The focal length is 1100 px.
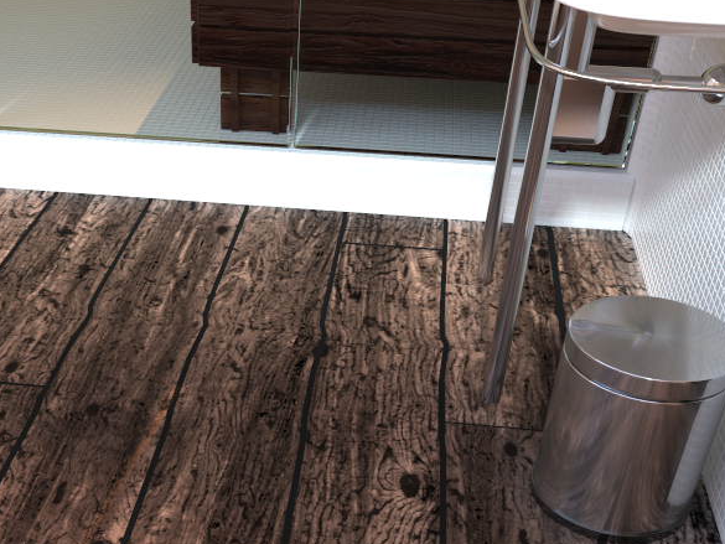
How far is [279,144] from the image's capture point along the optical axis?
2330 mm

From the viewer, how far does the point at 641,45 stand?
7.15ft

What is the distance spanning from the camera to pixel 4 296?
1.98 meters

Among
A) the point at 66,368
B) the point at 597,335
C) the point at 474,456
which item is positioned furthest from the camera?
the point at 66,368

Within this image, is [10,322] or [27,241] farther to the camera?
[27,241]

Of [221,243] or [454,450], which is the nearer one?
[454,450]

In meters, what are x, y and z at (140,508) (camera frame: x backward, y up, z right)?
(-1.50, -0.33, -0.31)

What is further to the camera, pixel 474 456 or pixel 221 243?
pixel 221 243

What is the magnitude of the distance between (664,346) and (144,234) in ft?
3.83

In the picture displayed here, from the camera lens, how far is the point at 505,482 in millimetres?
1611

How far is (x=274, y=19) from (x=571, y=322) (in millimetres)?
1025

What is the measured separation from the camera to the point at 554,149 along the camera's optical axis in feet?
7.55

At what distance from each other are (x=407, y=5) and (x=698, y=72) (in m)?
0.55

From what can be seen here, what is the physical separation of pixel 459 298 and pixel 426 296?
0.20 ft

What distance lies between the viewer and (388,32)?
219 centimetres

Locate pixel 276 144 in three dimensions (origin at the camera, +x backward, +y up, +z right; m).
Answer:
(-2.33, 0.27, -0.18)

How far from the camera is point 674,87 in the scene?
129 centimetres

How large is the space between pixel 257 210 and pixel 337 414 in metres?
0.75

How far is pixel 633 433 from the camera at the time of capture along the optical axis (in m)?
1.40

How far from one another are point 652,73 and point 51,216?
4.15 ft

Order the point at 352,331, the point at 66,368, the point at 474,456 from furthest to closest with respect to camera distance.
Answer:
the point at 352,331, the point at 66,368, the point at 474,456

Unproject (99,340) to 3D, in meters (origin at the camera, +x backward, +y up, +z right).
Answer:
(-1.87, -0.12, -0.46)

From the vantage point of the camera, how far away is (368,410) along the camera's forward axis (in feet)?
5.72
